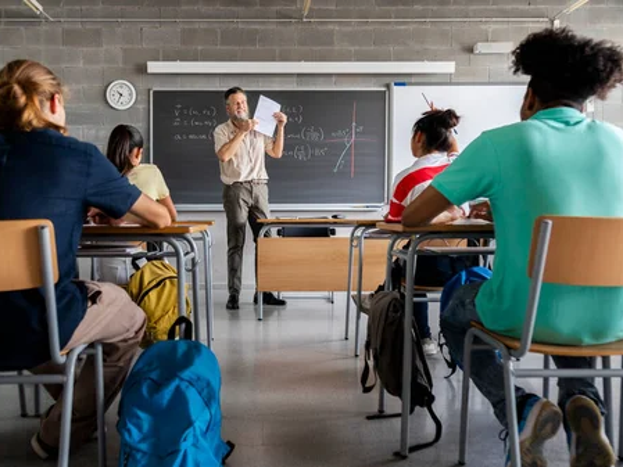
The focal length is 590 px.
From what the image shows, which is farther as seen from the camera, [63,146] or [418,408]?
[418,408]

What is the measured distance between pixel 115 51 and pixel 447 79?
3.06m

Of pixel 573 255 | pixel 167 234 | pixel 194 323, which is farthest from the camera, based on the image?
pixel 194 323

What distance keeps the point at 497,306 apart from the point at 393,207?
3.91 feet

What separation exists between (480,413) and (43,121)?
172cm

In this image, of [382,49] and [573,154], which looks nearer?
[573,154]

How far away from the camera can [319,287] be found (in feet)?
13.3

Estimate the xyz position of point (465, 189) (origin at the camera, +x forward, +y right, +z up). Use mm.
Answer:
(1395, 360, 104)

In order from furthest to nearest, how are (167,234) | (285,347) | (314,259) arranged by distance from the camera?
(314,259) > (285,347) > (167,234)

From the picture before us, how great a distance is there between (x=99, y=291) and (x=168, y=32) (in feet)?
14.6

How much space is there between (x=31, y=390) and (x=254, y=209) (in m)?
2.65

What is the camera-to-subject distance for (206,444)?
140 cm

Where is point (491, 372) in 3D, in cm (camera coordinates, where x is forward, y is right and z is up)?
(159, 48, -37)

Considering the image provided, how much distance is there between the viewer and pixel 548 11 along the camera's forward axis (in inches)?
220

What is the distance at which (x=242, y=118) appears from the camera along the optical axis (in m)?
4.40

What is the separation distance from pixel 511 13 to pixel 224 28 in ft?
8.78

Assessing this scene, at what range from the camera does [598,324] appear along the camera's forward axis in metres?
1.31

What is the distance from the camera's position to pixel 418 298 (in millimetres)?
2099

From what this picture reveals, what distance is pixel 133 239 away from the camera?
65.3 inches

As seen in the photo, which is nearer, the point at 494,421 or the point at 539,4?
the point at 494,421

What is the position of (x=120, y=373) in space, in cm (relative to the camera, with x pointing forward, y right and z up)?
(171, -56, -41)

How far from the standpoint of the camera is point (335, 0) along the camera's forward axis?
18.0 ft

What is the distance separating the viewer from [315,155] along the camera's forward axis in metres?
5.53
